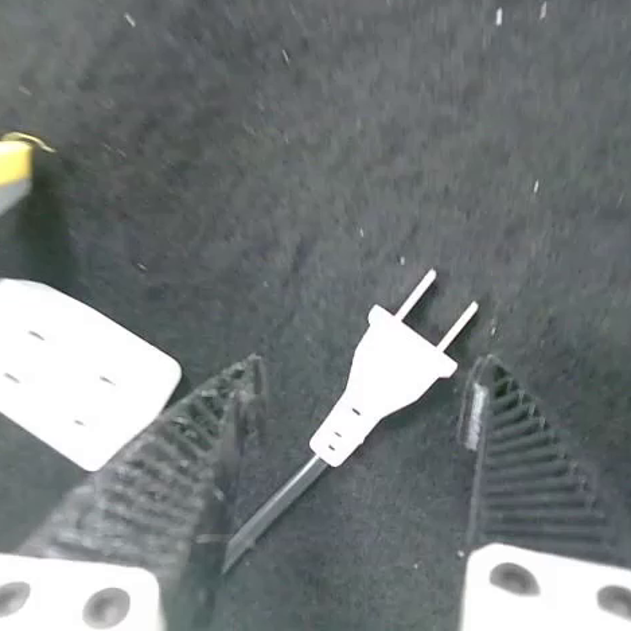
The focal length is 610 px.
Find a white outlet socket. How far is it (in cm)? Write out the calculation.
Position in the image: (66, 370)
Edges: (19, 425), (93, 308)
Span in pixels = √((93 - 19)² + (425 - 308)²) = 138 px
Actual span ≈ 3.4 cm
Depth = focal length × actual span / span in pixels = 610 × 3.4 / 138 = 15.0 cm
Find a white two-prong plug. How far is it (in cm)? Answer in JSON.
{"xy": [394, 373], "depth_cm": 15.6}
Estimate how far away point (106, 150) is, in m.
0.166
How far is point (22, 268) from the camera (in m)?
0.170
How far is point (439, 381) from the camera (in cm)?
15.8
